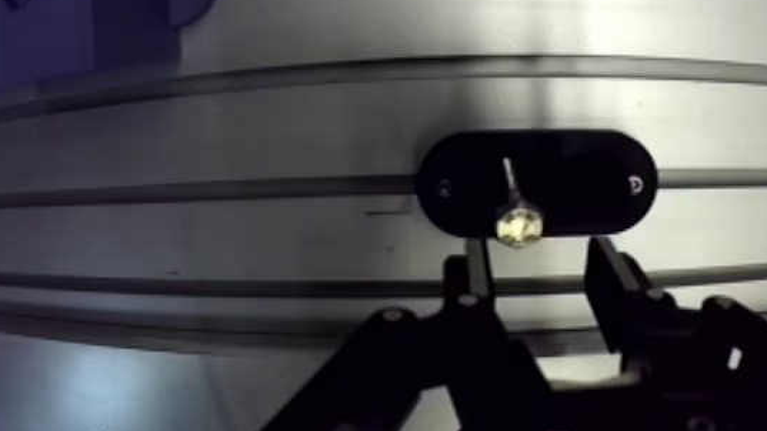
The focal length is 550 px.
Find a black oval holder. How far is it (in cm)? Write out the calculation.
Location: (583, 183)
Endpoints: (414, 189), (657, 183)
Apparent size = √((657 − 414)² + (189 − 183)²) = 243 px
Actual size ≈ 10.4 cm
Depth = focal length × actual size / apparent size = 550 × 10.4 / 243 = 23.5 cm
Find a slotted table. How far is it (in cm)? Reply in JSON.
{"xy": [554, 20], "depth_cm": 21.6}
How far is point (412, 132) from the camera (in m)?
0.231
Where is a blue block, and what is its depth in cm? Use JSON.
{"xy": [82, 6], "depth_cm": 14.9}
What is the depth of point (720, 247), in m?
0.243
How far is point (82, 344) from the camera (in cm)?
25.3
